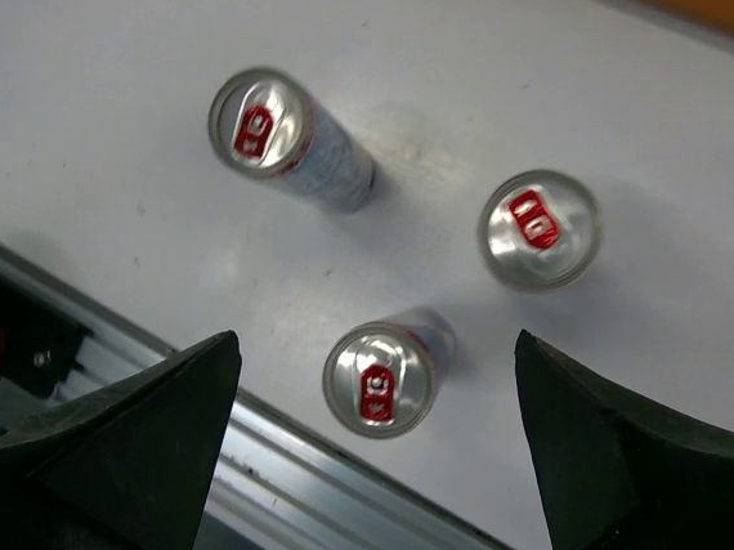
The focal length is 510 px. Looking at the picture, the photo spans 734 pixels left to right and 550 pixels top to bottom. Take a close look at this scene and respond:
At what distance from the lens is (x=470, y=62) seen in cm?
34.6

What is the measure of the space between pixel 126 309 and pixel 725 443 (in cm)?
42.3

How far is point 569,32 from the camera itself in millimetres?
329

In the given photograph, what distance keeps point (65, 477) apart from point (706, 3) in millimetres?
380

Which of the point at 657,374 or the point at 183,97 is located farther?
the point at 183,97

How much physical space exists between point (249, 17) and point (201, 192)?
13.7 cm

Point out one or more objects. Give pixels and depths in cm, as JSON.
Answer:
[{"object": "can tops", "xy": [537, 228], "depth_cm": 20.8}]

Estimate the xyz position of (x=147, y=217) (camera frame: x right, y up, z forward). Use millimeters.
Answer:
(-174, 46, 410)

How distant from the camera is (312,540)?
0.369 m

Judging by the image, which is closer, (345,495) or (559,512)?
(559,512)

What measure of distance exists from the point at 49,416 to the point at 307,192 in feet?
0.675

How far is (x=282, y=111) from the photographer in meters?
0.236

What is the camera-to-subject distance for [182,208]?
0.402m

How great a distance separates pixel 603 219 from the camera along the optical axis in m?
0.322

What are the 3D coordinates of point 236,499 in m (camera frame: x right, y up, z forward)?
(-0.099, -0.170, 0.385)

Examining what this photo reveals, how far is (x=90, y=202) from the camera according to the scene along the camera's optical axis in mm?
424

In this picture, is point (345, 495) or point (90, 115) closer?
point (345, 495)

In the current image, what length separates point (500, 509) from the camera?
0.337 m
